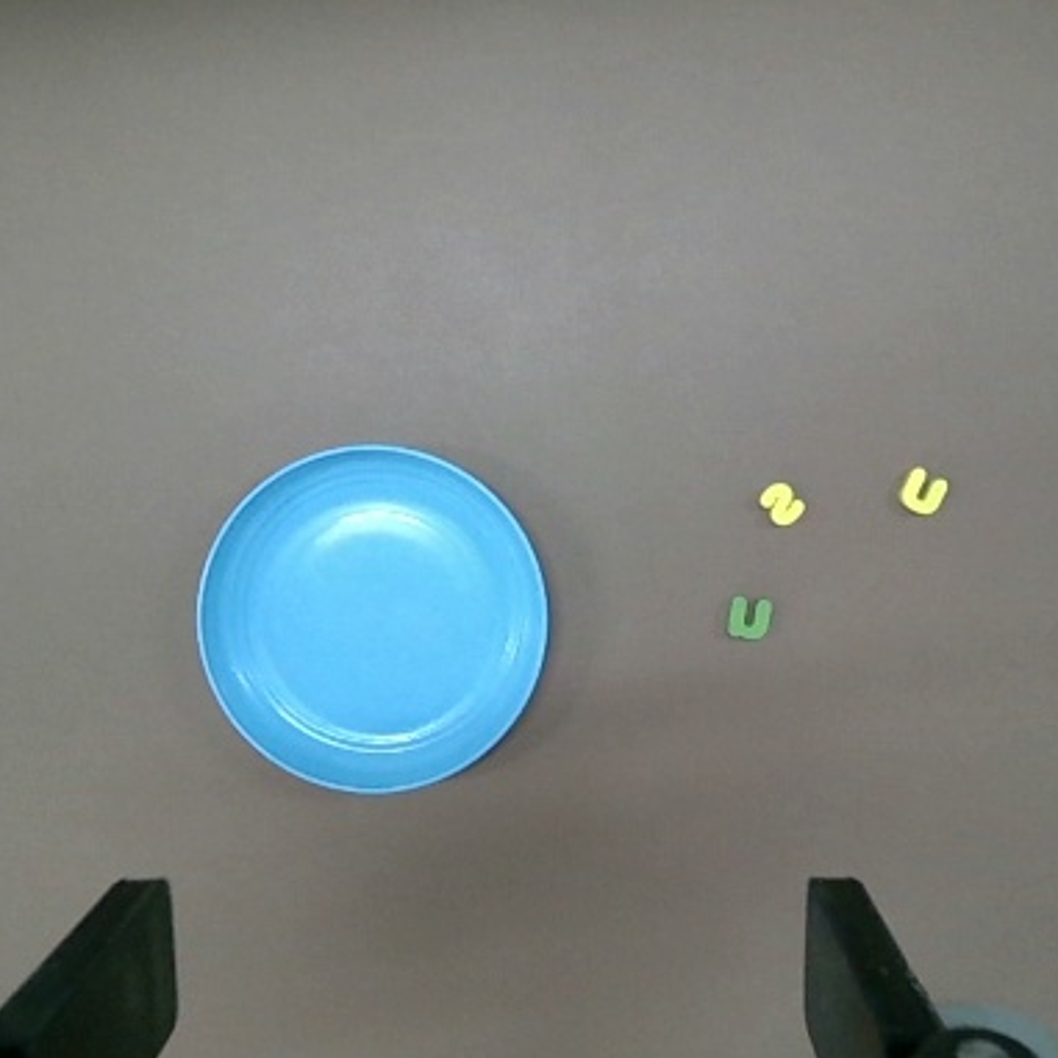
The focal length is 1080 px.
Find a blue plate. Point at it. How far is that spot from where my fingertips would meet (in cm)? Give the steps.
Where the fingertips would meet: pixel (493, 902), depth ≈ 16.4 cm
Blue plate: pixel (370, 620), depth ≈ 62.6 cm
Forward = object depth − fingertip depth = 62.6 − 16.4 = 46.2 cm
Right of the fingertips ≈ -10.0 cm
Down from the fingertips ≈ 1.0 cm
Straight-line distance = √(forward² + right² + down²) = √(46.2² + (-10.0)² + 1.0²) = 47.3 cm
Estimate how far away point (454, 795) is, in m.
0.638
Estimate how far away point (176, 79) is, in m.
0.617
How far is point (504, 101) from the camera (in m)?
0.620
